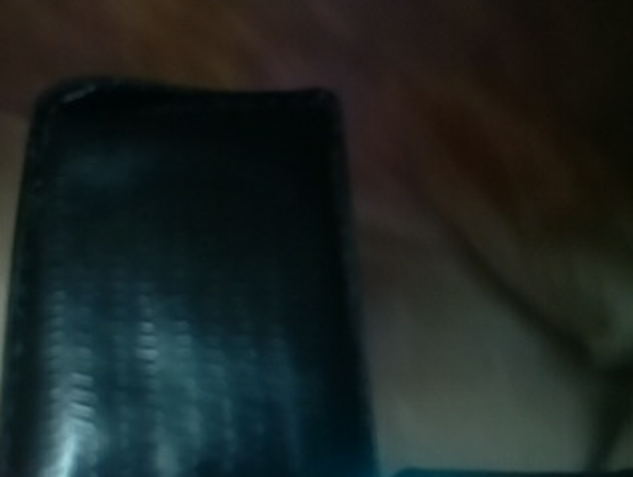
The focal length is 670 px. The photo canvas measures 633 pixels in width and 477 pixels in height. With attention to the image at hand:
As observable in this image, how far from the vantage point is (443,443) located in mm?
90

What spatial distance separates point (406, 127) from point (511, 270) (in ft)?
0.078

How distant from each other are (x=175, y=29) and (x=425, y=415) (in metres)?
0.064

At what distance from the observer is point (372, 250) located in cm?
9.8

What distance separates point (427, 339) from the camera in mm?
95

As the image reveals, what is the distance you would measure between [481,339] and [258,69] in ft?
0.162

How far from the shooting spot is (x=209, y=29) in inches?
3.76

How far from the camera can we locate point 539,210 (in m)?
0.092

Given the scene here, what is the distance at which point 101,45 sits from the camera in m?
0.095

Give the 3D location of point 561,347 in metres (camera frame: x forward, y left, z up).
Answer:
(0.097, -0.034, -0.015)

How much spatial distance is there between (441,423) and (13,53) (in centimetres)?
8.1

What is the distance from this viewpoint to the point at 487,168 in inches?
3.70

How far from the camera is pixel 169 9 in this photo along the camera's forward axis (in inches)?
3.71

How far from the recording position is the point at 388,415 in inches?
3.52

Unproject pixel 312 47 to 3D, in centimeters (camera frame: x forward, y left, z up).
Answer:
(9.7, 0.0, 2.7)

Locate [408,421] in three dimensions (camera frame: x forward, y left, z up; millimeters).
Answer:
(90, -12, -24)
